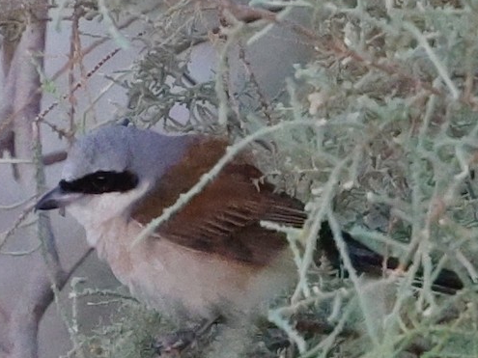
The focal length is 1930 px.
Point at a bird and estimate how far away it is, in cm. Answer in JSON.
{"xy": [202, 229], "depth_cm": 74.6}
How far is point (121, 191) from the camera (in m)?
0.752
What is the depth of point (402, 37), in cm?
51.0
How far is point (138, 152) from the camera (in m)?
0.733
